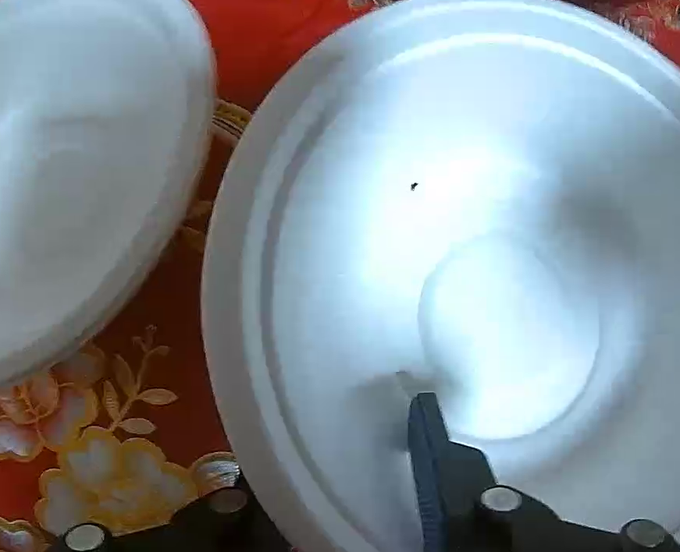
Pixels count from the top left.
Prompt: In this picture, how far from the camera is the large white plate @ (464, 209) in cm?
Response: 13.1

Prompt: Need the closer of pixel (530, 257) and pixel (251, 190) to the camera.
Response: pixel (251, 190)

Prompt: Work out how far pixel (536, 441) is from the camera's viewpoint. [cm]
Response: 12.5

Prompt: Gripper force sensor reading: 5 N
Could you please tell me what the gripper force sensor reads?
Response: 5 N

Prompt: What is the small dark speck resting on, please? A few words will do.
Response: On the right-hand white plate

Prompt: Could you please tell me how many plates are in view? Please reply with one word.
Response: Two

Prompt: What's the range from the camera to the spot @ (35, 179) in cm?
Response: 13.9

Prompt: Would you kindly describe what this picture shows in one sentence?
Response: Two round white plates sit over a red floral-patterned cloth, with a black gripper at the bottom edge and a small dark speck on one plate.

